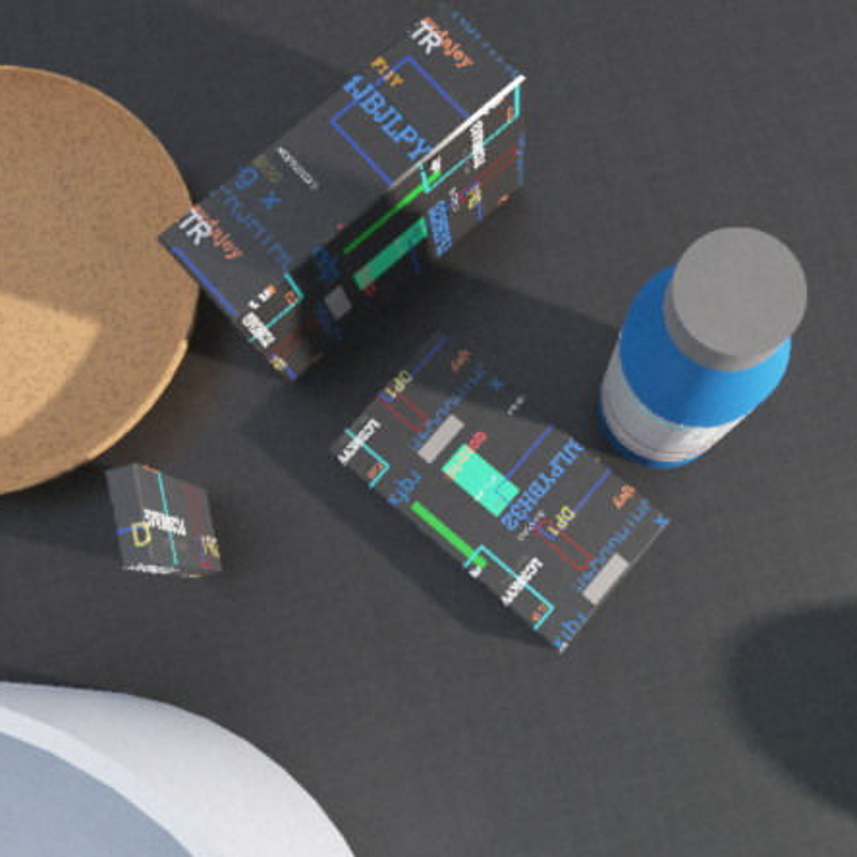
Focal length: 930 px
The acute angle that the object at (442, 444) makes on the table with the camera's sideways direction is 41°.
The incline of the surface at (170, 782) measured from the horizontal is 86°.
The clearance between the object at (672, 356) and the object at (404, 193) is 7.1 cm.
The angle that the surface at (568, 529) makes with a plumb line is 90°.
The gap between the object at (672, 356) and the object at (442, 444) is 1.0 cm.
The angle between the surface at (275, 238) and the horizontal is 0°.
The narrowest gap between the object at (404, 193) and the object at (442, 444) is 2.4 cm.
